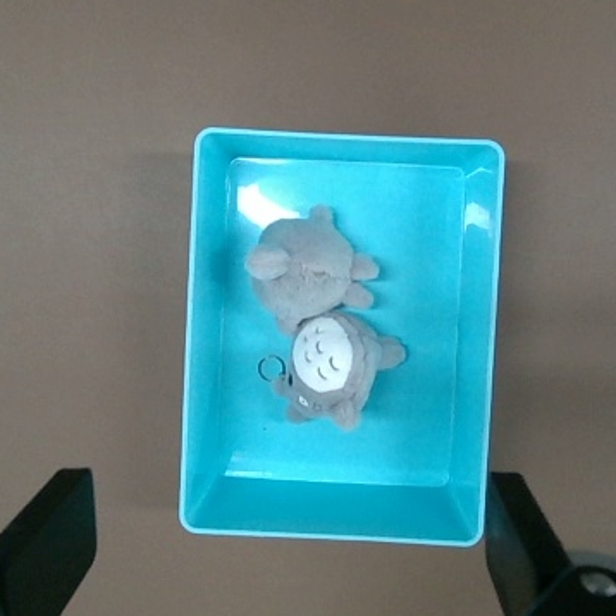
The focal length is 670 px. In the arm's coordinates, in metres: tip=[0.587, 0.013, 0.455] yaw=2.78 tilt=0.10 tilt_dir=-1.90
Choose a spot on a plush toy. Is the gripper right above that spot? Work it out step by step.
Plush toy: at (301, 267)
Going straight down, the gripper lands at: (323, 339)
Gap right in the image ≈ -0.016 m
Gap up in the image ≈ 0.060 m
Image right, in the arm's axes = (cos(yaw), sin(yaw)) = (cos(2.78), sin(2.78)) = (-0.935, 0.354)
Image up, in the arm's axes = (-sin(yaw), cos(yaw)) = (-0.354, -0.935)
Move = gap right · image right + gap up · image up = -0.016 · (-0.935, 0.354) + 0.060 · (-0.354, -0.935) = (-0.006, -0.062) m
Target = tip + move = (0.587, 0.013) + (-0.006, -0.062) = (0.581, -0.049) m
Length of the move = √((-0.006)² + (-0.062)²) = 0.062 m
Lined up (within 0.02 m)? 0.062 ≥ 0.02, so no
